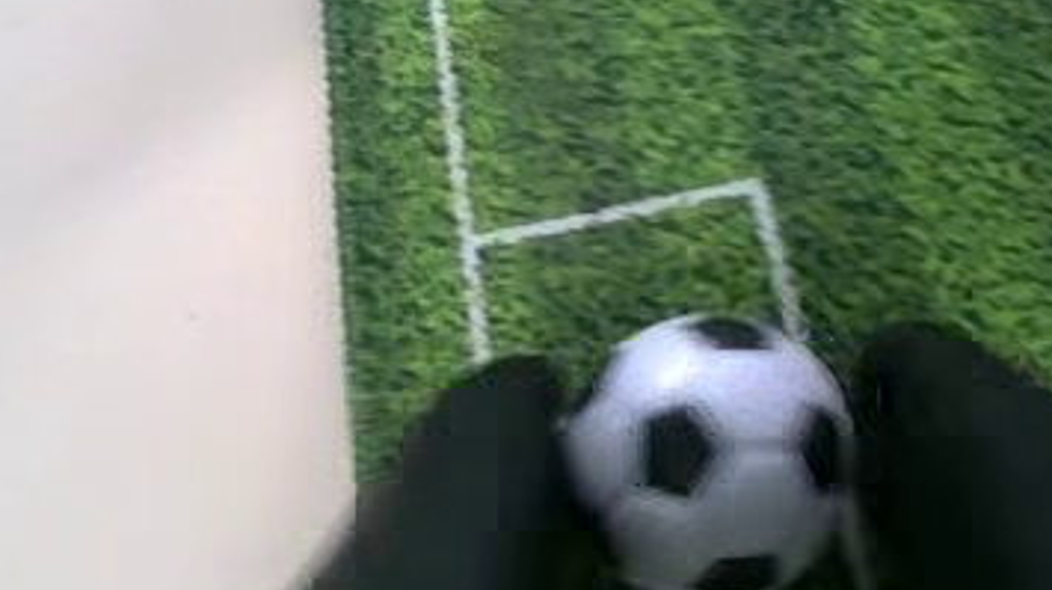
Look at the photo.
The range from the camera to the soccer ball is 82 mm.
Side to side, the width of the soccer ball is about 20 mm.
